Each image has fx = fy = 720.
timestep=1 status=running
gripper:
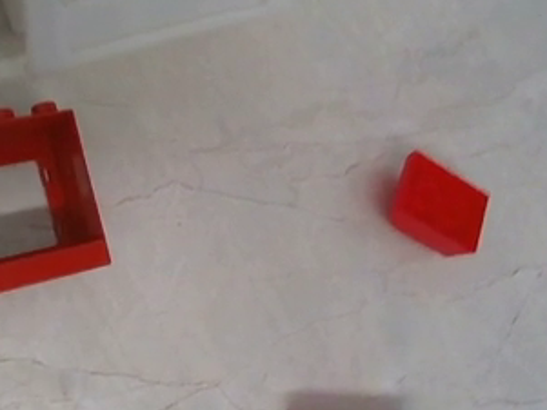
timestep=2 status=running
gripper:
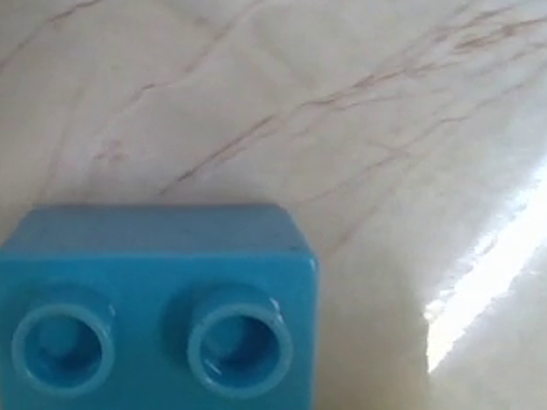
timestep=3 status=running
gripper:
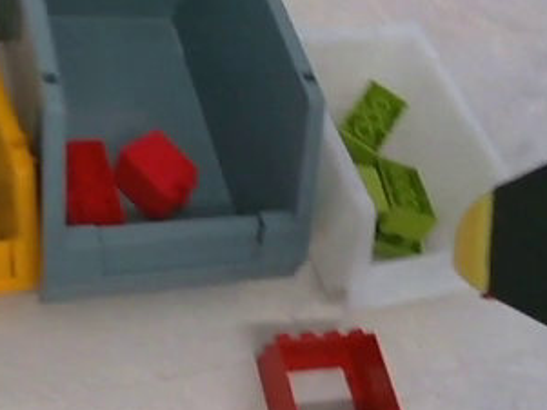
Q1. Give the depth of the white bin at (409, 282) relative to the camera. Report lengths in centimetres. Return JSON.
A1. {"value_cm": 44.8}

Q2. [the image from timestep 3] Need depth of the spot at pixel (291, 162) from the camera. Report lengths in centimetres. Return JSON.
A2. {"value_cm": 40.8}

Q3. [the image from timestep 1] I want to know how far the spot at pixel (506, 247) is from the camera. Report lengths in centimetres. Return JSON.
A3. {"value_cm": 39.7}

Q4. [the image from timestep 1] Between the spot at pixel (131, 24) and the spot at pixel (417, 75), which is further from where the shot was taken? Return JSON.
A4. {"value": "spot at pixel (417, 75)"}

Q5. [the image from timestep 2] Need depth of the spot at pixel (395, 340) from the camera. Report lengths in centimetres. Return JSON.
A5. {"value_cm": 9.3}

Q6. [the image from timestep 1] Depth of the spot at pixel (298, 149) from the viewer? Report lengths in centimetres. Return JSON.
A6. {"value_cm": 33.6}

